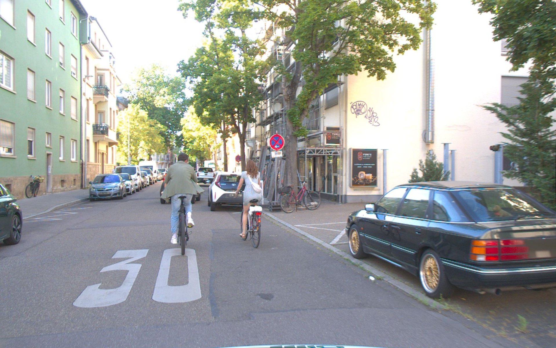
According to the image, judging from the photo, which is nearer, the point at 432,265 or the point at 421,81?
the point at 432,265

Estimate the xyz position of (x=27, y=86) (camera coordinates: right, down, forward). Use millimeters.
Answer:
(-13257, -4179, 24291)

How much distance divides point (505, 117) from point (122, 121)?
70.3 m

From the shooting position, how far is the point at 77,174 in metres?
35.5

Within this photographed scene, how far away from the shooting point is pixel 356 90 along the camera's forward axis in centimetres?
2041

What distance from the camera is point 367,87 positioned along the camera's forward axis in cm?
2052

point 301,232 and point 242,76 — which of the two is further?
point 242,76

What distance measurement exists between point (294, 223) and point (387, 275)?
23.5 feet

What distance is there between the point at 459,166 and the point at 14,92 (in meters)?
21.3

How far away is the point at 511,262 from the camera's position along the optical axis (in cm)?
515

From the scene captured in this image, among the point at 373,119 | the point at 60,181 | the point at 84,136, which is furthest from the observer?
the point at 84,136

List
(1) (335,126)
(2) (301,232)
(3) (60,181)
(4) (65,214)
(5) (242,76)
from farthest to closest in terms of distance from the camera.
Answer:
(3) (60,181), (5) (242,76), (1) (335,126), (4) (65,214), (2) (301,232)

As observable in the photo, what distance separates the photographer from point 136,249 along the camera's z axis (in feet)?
30.1

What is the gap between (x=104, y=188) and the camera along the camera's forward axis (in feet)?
84.3

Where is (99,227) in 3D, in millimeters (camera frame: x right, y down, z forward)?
(-5063, 1476, 12943)

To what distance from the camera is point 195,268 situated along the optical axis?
24.1ft

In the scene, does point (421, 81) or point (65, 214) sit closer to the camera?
point (65, 214)

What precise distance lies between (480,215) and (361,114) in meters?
15.4

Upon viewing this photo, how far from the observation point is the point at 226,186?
18.2 metres

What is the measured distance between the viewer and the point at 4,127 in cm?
2156

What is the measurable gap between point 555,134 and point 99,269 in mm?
8915

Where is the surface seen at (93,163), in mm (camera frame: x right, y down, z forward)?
(-16778, -684, 41573)

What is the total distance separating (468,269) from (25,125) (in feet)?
80.4
